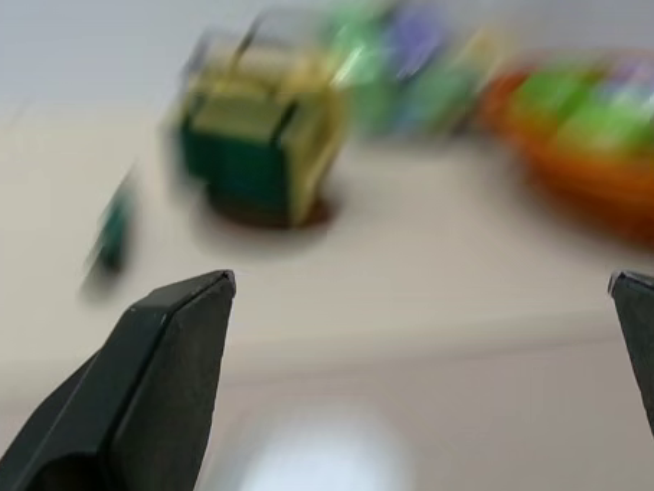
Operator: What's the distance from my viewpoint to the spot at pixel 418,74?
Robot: About 49.8 centimeters from the camera.
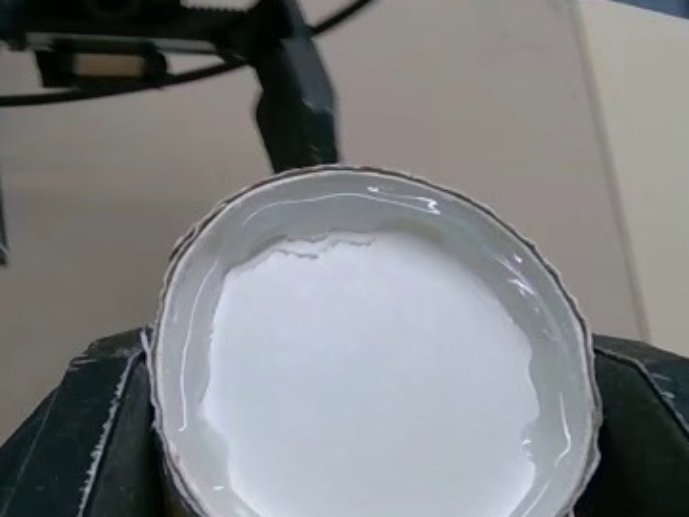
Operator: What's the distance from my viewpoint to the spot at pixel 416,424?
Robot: About 8.7 centimeters from the camera.
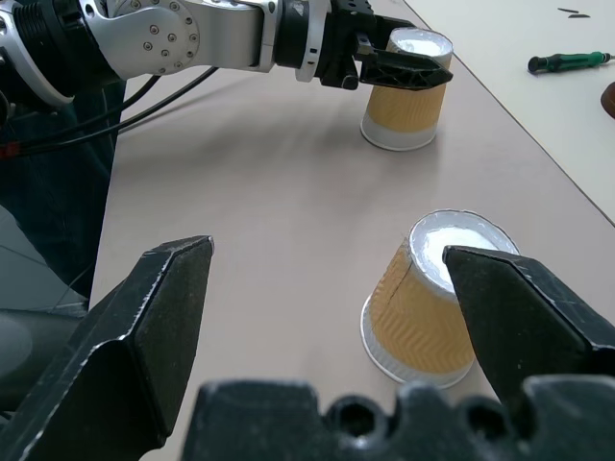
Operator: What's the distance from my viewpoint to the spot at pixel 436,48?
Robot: About 29.1 centimeters from the camera.
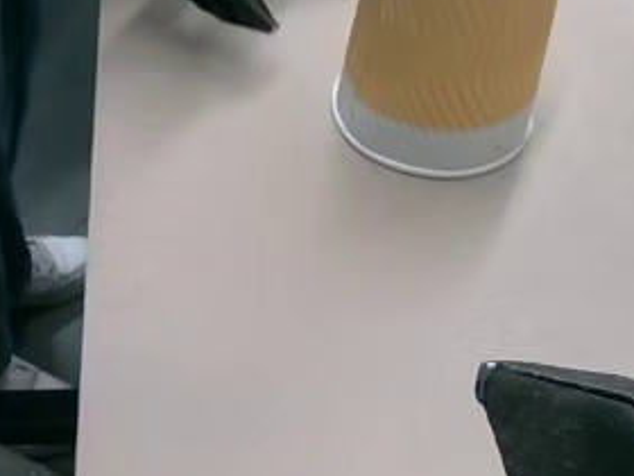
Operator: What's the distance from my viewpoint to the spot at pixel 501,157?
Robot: About 32.2 centimeters from the camera.
